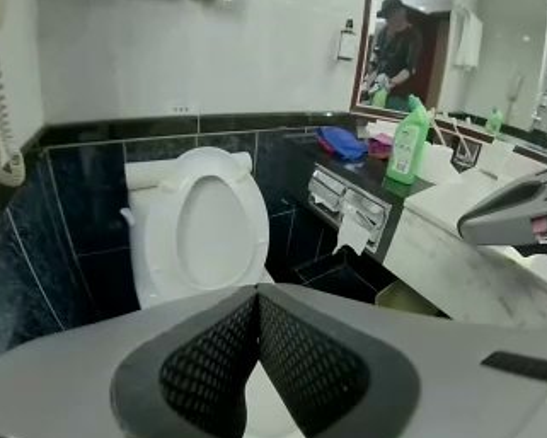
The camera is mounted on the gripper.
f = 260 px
Q1. Tell me the distance from the viewpoint to the seat seen at (205, 162). I need it in inches. Answer in JSON.
A1. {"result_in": 24.4}

Q2. Along the viewing direction, how far away is point (140, 58) in inches? Answer in JSON.
A2. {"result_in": 22.2}

Q3. What's the depth of point (111, 198) in this frame in inches? Answer in JSON.
A3. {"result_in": 29.4}

Q4. Along the viewing direction, how far away is point (116, 159) in inches? Answer in JSON.
A4. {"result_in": 27.1}

